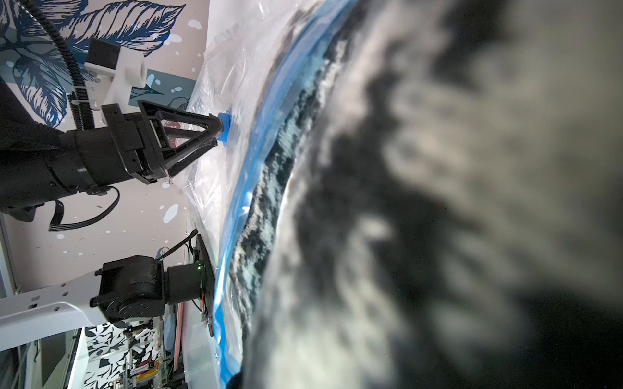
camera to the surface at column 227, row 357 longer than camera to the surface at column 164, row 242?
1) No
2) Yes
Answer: 1
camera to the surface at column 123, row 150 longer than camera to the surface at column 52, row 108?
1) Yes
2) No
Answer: 2
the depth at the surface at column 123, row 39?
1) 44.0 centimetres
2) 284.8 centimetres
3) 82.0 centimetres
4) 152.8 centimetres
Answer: 1
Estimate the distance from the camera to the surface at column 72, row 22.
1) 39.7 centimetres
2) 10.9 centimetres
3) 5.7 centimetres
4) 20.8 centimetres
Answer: 1
